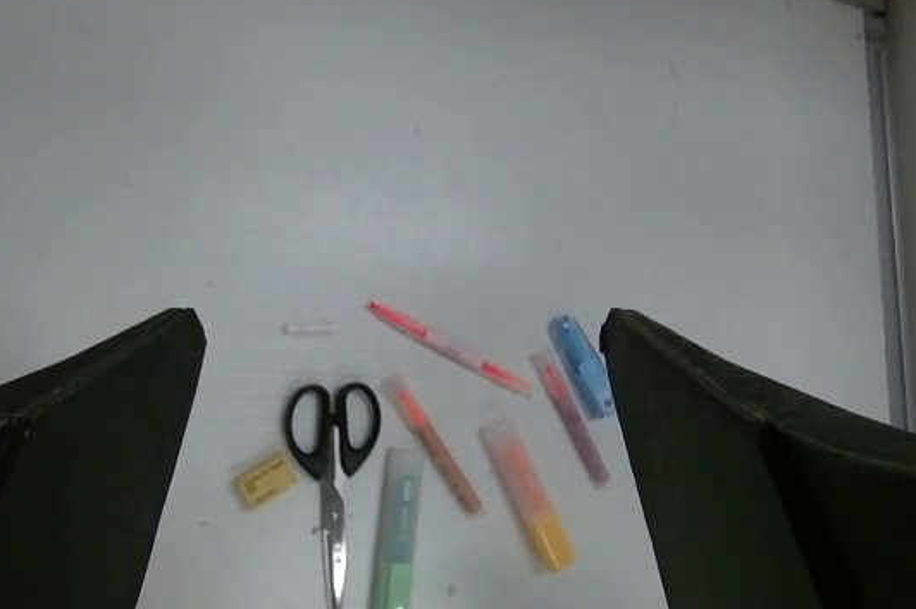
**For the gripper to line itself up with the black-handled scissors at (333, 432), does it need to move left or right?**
Left

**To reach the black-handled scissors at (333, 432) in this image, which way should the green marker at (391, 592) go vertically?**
Up

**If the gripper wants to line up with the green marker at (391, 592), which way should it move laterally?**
Left

